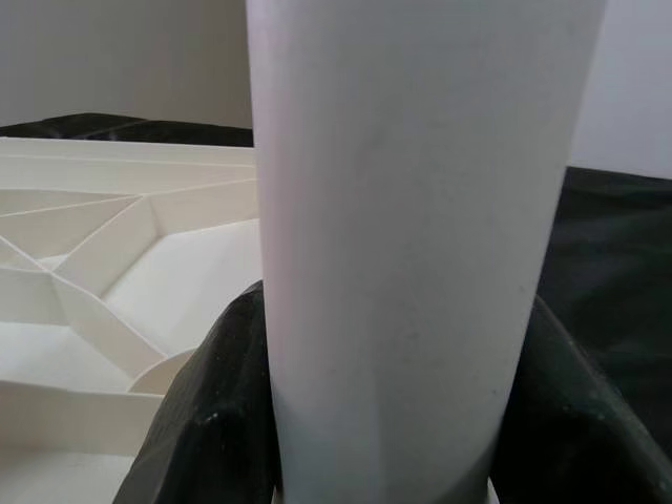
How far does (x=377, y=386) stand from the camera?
0.054 metres

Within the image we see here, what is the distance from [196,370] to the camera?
2.38 inches

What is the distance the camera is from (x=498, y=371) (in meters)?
0.056

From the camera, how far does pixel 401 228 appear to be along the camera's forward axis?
0.050 meters

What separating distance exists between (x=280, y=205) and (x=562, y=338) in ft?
0.147

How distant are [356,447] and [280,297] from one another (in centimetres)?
2.2

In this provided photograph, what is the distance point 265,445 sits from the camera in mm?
61

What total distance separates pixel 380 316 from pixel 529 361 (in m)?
0.024

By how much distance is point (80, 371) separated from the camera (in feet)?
0.617

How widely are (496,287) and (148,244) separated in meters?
0.266

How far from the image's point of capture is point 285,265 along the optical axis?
0.055 metres

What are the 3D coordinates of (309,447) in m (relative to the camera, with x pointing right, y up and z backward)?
(-0.004, -0.028, -0.060)

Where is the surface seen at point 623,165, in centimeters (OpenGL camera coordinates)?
(30.4, 8.5, -45.0)

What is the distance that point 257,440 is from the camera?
5.9 cm

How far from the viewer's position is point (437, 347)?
5.2 cm

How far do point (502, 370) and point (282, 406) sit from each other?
3.1 cm

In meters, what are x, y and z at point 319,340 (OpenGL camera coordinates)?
(-0.002, -0.012, -0.054)
